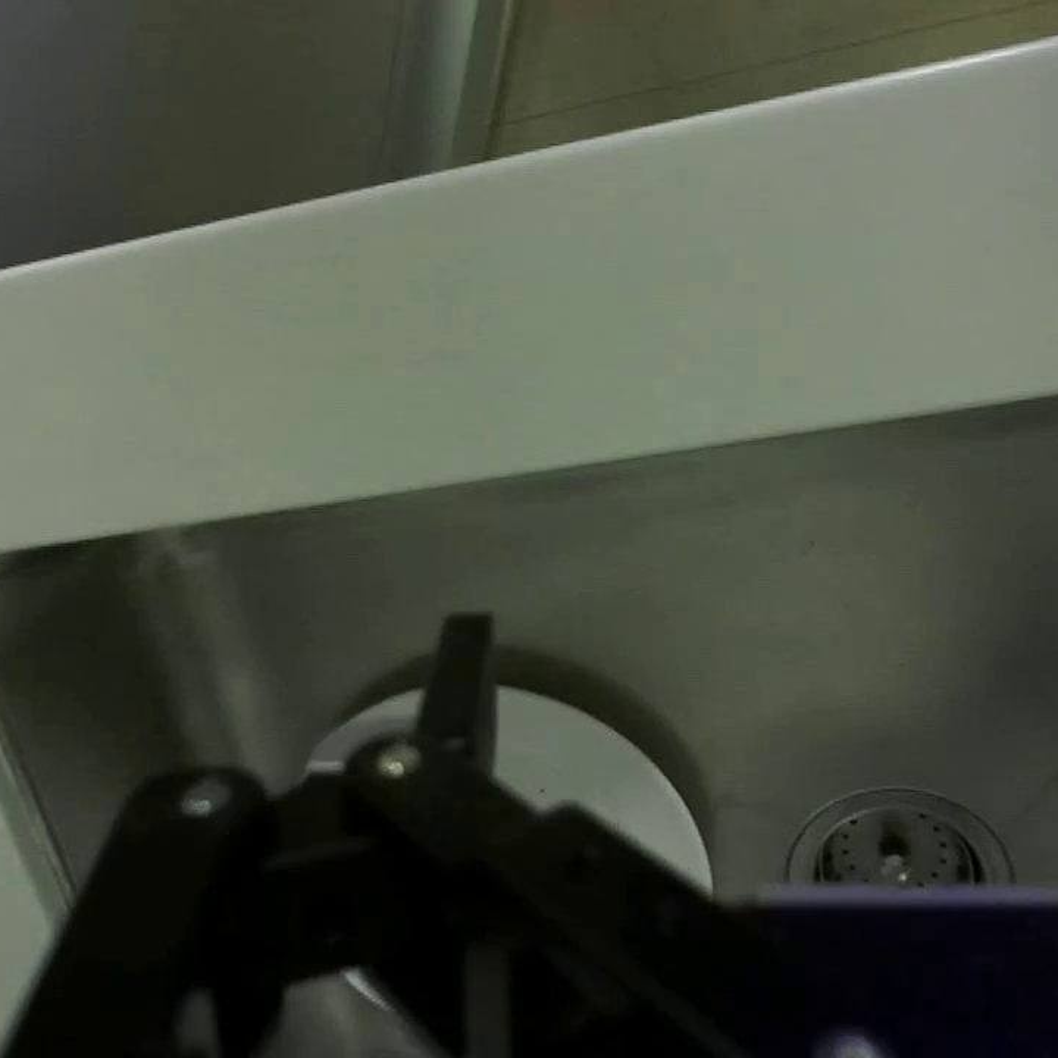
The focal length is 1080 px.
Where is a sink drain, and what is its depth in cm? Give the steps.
Pixel: (900, 839)
Endpoints: (797, 839), (997, 839)
Apparent size = 997 - 797 = 200 px
Real size ≈ 9.9 cm
Distance from the camera = focal length * real size / apparent size = 1080 * 9.9 / 200 = 53.5 cm
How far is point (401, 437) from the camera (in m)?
0.368
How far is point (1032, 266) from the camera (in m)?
0.315
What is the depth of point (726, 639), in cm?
53.1
